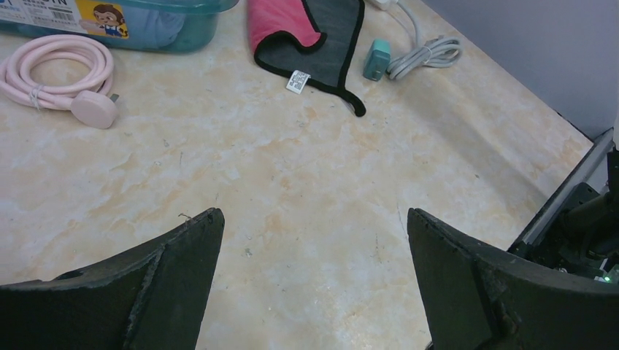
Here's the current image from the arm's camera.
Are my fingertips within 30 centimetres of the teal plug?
No.
